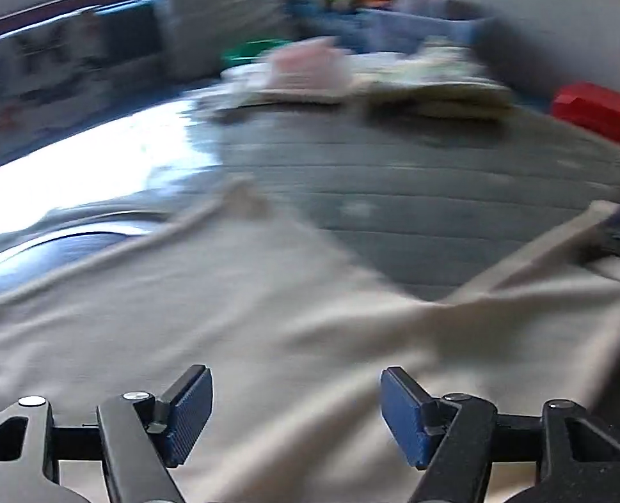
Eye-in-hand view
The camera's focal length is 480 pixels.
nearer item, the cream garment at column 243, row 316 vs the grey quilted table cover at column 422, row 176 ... the cream garment
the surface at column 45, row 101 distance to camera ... 1485 millimetres
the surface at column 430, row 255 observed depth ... 322 millimetres
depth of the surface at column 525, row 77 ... 1568 millimetres
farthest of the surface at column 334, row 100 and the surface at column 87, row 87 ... the surface at column 87, row 87
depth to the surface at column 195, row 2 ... 1797 millimetres
